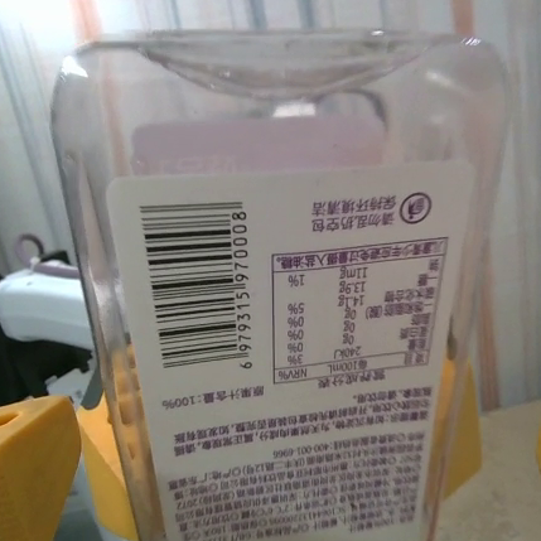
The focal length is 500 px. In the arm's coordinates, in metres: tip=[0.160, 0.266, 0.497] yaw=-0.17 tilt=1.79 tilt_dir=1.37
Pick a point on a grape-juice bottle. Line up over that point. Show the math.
Grape-juice bottle: at (281, 82)
Going straight down, the gripper lands at: (307, 420)
Gap right in the picture: about 0.006 m, ignoring height (the point only appears left of the landing spot because of the viewpoint)
Gap up in the picture: about -0.010 m, ignoring height (the point only appears above the landing spot because of the viewpoint)
Picture right, in the arm's axes = (cos(yaw), sin(yaw)) = (cos(-0.17), sin(-0.17)) = (0.986, -0.169)
Picture up, in the arm's axes = (-sin(yaw), cos(yaw)) = (0.169, 0.986)
Move = gap right * picture right + gap up * picture up = 0.006 * (0.986, -0.169) + (-0.010) * (0.169, 0.986) = (0.004, -0.011) m
Goal = tip + move = (0.160, 0.266) + (0.004, -0.011) = (0.164, 0.255) m
Length of the move = sqrt(0.004^2 + (-0.011)^2) = 0.012 m
Lined up before the move (within 0.02 m)? 0.012 < 0.02, so yes
